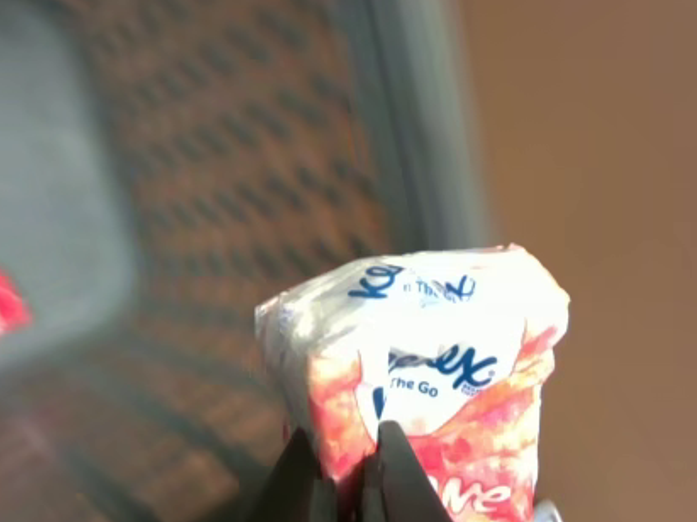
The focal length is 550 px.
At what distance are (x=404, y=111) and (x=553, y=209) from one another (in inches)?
13.86

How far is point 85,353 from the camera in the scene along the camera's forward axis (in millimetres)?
331

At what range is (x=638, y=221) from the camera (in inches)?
19.00

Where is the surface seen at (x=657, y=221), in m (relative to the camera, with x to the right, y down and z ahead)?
(0.267, -0.035, 0.474)

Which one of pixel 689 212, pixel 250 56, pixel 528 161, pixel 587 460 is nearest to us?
pixel 250 56

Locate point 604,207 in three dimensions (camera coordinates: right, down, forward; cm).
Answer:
(23.1, -4.8, 49.6)

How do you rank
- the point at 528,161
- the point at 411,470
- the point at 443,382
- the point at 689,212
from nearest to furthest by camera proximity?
the point at 411,470 < the point at 443,382 < the point at 689,212 < the point at 528,161

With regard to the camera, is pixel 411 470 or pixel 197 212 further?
pixel 197 212

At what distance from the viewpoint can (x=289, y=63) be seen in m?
0.254

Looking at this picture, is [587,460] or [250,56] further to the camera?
[587,460]

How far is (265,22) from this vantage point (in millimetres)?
253

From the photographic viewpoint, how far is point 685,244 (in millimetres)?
469

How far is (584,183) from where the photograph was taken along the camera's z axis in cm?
49.7

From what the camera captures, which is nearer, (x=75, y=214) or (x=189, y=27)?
(x=189, y=27)

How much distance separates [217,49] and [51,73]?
4.63 inches

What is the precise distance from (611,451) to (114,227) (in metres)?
0.556

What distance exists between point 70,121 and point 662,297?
0.500 meters

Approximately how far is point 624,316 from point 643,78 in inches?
8.77

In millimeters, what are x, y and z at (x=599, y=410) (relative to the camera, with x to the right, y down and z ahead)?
(270, 162, 591)

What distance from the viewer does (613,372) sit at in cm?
56.2

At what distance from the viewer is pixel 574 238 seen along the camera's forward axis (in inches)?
20.72

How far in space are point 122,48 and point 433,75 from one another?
20.7 centimetres

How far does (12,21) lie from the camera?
0.309 metres
